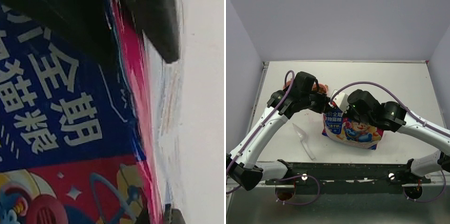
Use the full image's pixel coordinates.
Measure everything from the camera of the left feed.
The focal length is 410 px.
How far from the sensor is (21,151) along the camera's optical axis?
0.199 metres

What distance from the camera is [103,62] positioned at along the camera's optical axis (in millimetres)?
119

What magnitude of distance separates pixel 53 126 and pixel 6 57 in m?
0.033

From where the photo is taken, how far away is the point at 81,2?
10.3cm

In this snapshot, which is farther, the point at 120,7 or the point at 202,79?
the point at 202,79

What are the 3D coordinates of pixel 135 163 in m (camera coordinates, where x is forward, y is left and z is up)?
(0.160, -0.009, -0.020)

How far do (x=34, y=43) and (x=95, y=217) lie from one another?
75 millimetres

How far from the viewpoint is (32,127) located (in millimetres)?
187

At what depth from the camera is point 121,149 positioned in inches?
6.39

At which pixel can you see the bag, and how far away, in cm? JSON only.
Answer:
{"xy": [41, 139], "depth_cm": 18.7}

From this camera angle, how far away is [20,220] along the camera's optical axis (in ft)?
0.711

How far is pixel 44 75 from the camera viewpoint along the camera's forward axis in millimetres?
172

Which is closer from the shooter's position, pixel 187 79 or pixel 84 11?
pixel 84 11

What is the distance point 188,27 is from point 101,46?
355 millimetres

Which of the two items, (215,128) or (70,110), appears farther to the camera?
(215,128)

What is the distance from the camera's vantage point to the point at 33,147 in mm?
193

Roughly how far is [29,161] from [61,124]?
3.4cm

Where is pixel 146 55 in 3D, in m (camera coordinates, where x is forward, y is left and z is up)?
(0.115, -0.010, 0.015)
